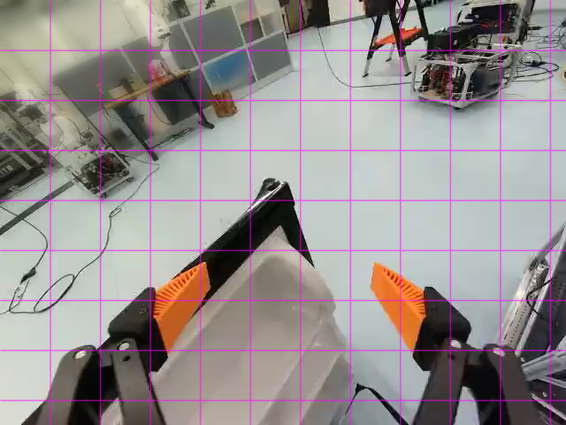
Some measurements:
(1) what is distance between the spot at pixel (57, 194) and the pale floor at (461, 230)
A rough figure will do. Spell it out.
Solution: Four hundred fifty-one centimetres
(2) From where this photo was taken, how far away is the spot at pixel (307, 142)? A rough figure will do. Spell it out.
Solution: Two hundred one centimetres
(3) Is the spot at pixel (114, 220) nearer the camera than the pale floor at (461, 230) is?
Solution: No
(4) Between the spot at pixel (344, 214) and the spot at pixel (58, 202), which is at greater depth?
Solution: The spot at pixel (58, 202)
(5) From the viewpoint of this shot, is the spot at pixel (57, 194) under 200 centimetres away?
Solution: No
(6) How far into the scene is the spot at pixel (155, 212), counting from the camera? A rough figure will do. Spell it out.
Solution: One hundred eighty-six centimetres
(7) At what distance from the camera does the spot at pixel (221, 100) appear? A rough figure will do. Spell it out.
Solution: Three hundred three centimetres
